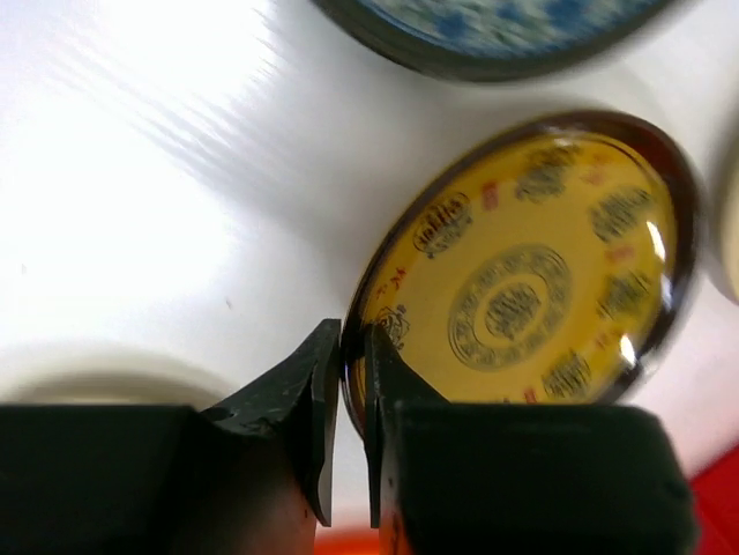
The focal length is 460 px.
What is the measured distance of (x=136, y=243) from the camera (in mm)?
168

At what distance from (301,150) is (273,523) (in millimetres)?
123

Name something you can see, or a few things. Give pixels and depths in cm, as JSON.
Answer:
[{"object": "teal-blue plate", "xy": [508, 22], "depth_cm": 14.2}]

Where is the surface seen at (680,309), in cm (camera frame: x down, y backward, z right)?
(1.2, -19.5, 13.5)

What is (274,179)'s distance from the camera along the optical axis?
162 millimetres

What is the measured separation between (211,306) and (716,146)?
0.207 metres

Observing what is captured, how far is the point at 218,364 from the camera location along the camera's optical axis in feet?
0.649

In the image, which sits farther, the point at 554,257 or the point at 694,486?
the point at 694,486

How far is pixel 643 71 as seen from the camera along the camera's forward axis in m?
0.157

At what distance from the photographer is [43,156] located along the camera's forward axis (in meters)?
0.150

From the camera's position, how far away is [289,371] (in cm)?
9.8

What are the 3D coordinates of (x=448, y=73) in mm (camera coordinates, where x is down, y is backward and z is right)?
(-67, -144, 25)

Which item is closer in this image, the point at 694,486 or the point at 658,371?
the point at 658,371

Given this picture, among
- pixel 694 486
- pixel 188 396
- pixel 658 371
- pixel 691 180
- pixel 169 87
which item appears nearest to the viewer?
pixel 169 87

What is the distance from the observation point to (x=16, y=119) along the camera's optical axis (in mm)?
144

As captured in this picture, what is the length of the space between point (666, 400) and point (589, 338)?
8.6 cm

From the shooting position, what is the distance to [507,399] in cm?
19.6

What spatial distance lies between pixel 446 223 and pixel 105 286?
132 mm
